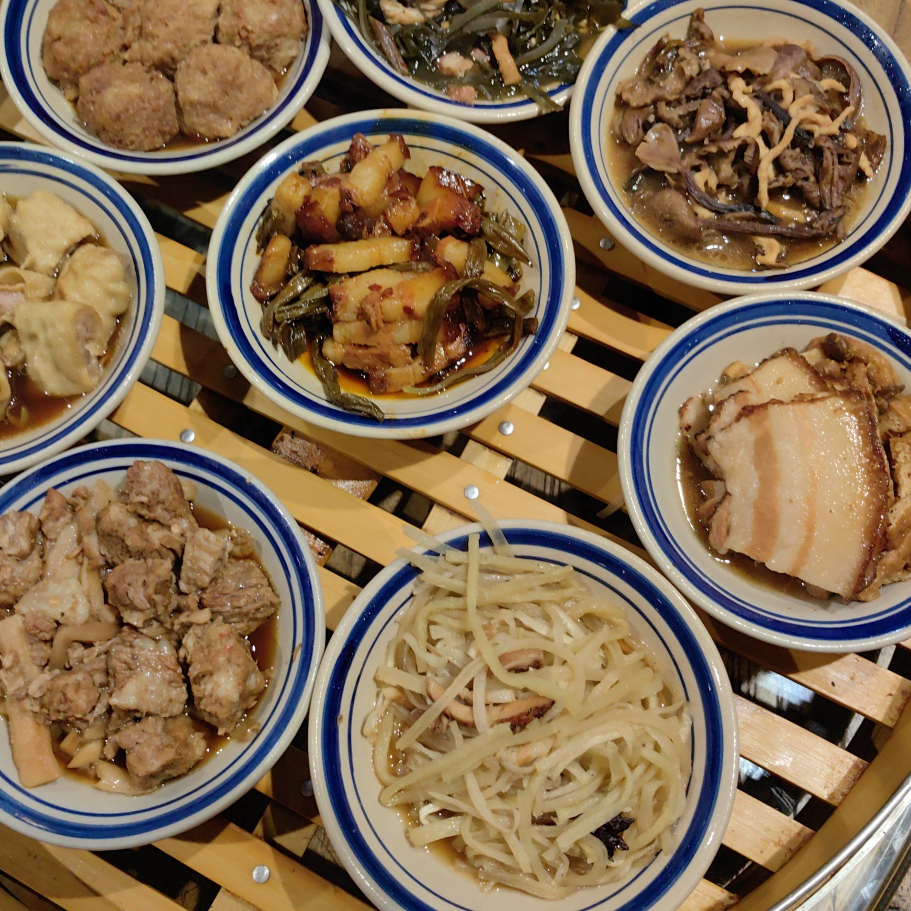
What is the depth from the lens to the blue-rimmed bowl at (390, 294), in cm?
50.6
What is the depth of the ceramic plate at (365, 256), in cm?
50.6
